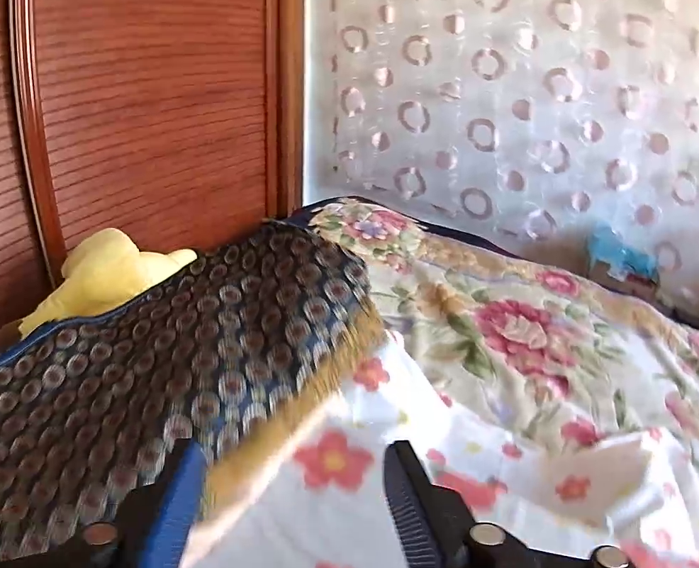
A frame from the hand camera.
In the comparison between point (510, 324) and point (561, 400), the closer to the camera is point (561, 400).
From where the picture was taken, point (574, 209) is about 1651 mm away.
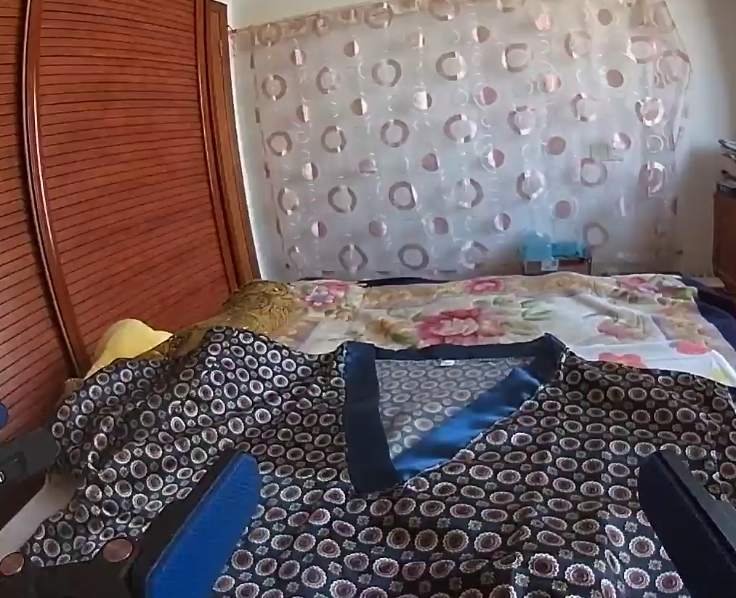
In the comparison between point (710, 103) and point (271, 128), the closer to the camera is point (710, 103).
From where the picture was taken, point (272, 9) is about 2058 mm away.
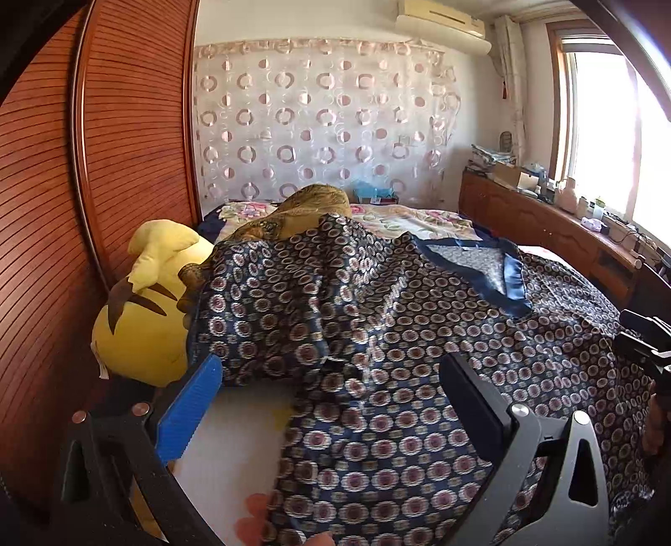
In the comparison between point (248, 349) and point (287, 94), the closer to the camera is point (248, 349).
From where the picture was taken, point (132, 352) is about 324 mm away.
